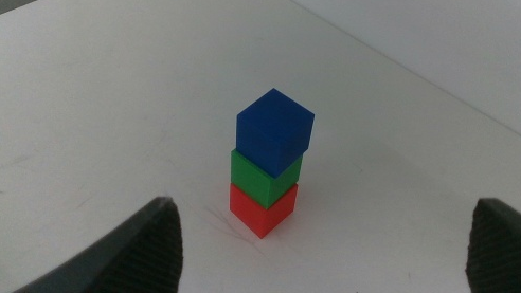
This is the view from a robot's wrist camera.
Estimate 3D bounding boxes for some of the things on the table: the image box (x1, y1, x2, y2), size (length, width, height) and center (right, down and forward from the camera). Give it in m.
1. red cube: [230, 183, 298, 238], [0.069, 0.032, 0.056], [0.003, 0.071, 0.516] m

